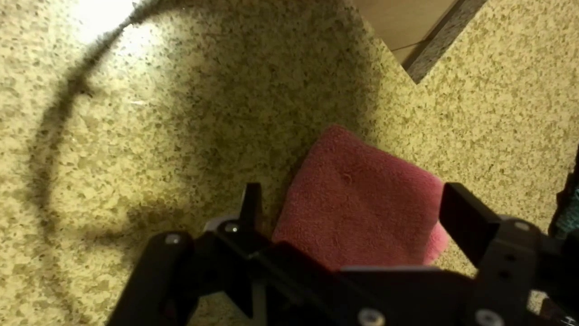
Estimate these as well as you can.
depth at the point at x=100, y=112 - 20.6 centimetres.
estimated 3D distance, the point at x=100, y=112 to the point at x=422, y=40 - 26.1 centimetres.
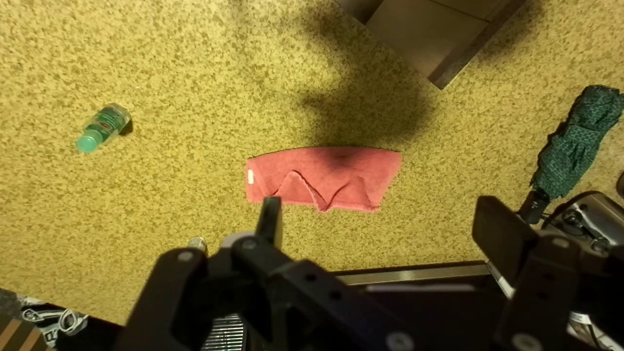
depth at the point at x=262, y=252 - 11.1 centimetres.
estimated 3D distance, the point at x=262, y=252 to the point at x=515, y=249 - 9.1 centimetres.
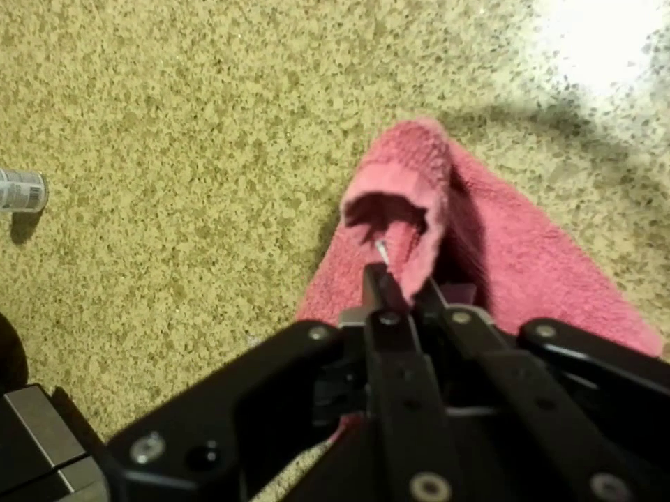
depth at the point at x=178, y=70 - 34.0 centimetres.
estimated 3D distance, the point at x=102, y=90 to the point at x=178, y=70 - 7.5 centimetres.
